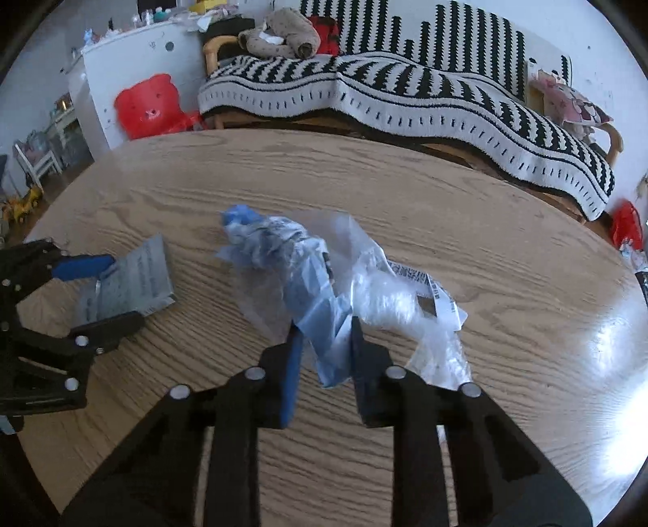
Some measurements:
Work out how far the red bear-shaped stool at pixel (x=148, y=106) is from the camera's viewpoint. Answer in centimeters. Just the number. 77
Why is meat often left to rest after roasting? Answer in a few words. So it keeps its juices
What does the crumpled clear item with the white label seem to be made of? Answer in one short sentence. It seems to be made of thin, clear plastic.
The point at (x=232, y=370) — depth? Answer in centimeters. Just the number. 12
At what distance from the camera does the black-and-white striped blanket at pixel (x=405, y=93) appear? Answer in centimeters. Just the number. 55
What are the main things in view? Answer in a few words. Table, crumpled plastic, black gripper, patterned cover, red bear
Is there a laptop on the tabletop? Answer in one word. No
